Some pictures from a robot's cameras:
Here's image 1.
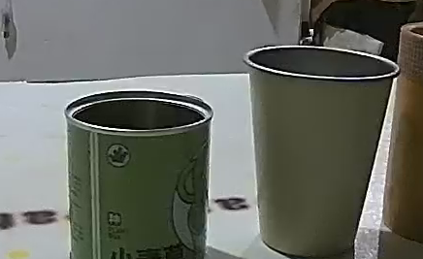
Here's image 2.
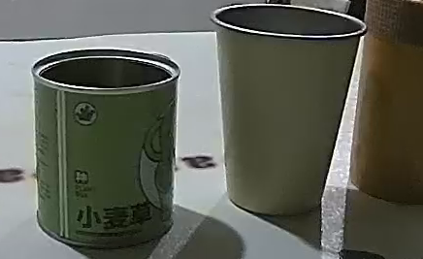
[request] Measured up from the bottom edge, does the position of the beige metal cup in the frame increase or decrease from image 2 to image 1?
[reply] decrease
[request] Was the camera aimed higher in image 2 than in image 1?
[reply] no
